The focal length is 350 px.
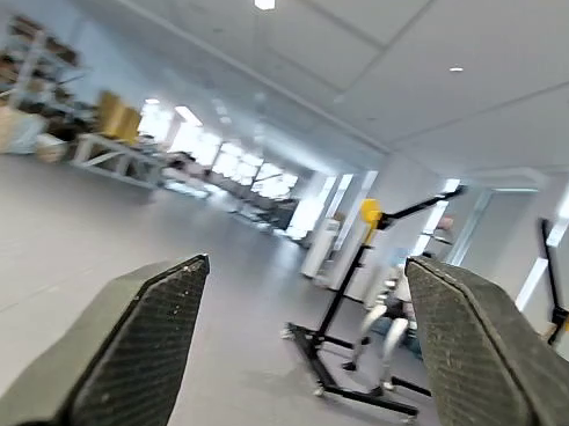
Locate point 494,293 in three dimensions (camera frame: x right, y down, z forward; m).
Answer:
(0.042, 0.016, 0.066)

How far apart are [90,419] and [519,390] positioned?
64 mm

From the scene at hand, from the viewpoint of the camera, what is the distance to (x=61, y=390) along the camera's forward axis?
0.165 ft

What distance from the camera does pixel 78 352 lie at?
0.06 meters

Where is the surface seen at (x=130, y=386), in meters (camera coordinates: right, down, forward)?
(-0.027, 0.030, 0.062)

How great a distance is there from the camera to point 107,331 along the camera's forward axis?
0.06 meters

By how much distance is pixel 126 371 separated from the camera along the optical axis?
62 millimetres

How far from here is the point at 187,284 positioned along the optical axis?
8.8cm

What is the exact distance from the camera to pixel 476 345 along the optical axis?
59 millimetres

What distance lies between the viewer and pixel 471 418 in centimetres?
6.0

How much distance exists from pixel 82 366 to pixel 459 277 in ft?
0.23

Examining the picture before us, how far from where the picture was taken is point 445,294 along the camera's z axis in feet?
0.24

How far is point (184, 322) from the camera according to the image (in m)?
0.09

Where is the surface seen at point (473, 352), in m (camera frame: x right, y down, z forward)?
(0.034, 0.025, 0.060)

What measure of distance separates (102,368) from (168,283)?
0.02 meters
